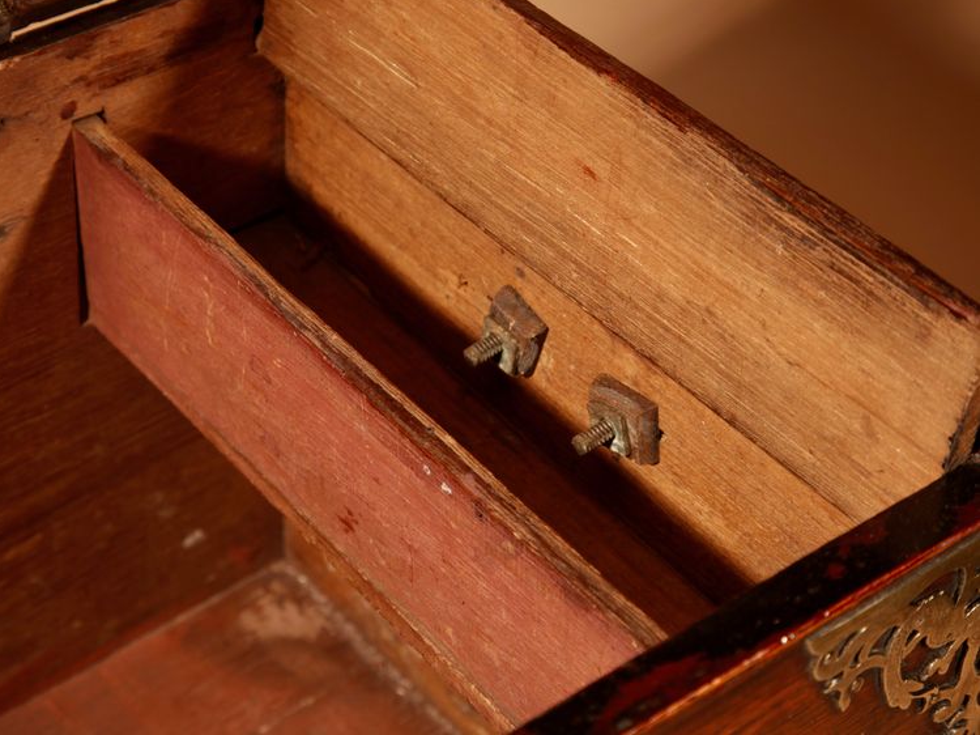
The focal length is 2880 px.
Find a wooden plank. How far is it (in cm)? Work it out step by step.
Pixel: (341, 444)
Endpoints: (75, 151), (597, 674)
Apparent size = sqrt((597 - 75)^2 + (674 - 151)^2) = 739 px
Real size ≈ 19.1 cm
Depth = focal length * real size / apparent size = 2880 * 19.1 / 739 = 74.4 cm
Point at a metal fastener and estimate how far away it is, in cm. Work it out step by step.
Pixel: (510, 335)
Endpoints: (505, 372), (515, 289)
Apparent size = sqrt((515 - 505)^2 + (372 - 289)^2) = 84 px
Real size ≈ 2.3 cm
Depth = focal length * real size / apparent size = 2880 * 2.3 / 84 = 78.9 cm
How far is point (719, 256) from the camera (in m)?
0.718
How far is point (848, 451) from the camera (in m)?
0.707
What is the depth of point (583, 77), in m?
0.734
